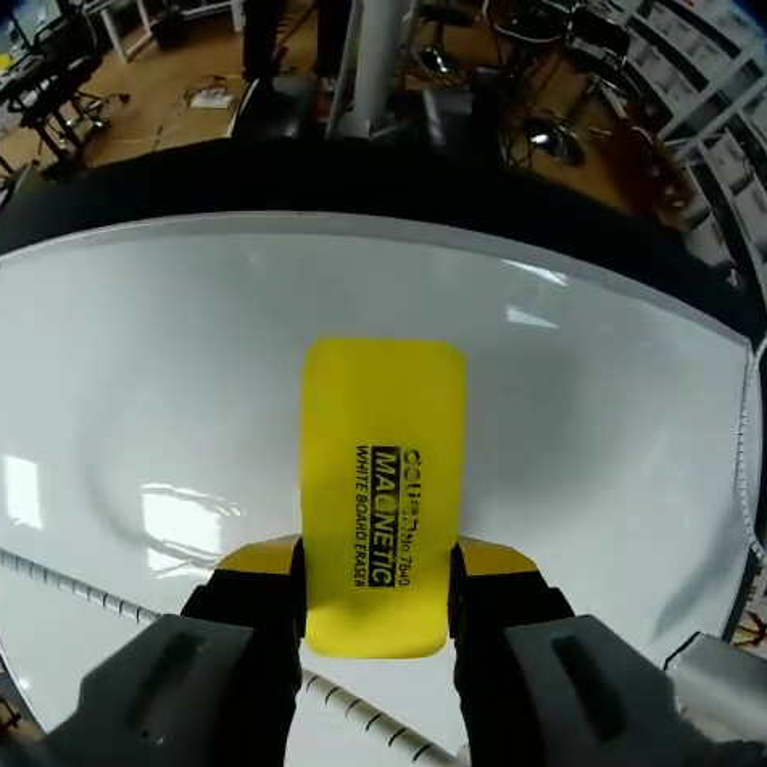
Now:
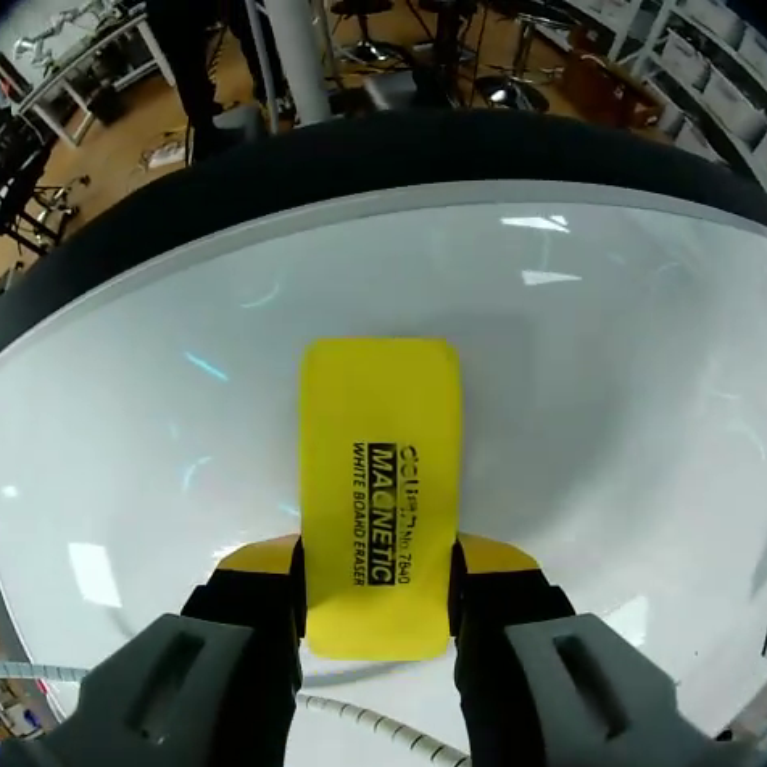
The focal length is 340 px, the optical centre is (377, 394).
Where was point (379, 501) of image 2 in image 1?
moved
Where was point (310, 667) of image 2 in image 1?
hidden
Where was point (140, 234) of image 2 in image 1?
[222, 183]
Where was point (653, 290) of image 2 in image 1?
[624, 364]
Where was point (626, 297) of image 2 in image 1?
[601, 364]
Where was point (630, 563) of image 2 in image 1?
[559, 563]
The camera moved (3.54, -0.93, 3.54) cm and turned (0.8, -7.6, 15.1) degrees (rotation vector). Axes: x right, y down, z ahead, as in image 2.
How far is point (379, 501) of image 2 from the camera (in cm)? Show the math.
In image 1: it moved, so can't triangulate
Estimated depth ≈ 8.8 cm
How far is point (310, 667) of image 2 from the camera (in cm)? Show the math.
In image 1: hidden, so can't triangulate
Estimated depth ≈ 11.4 cm
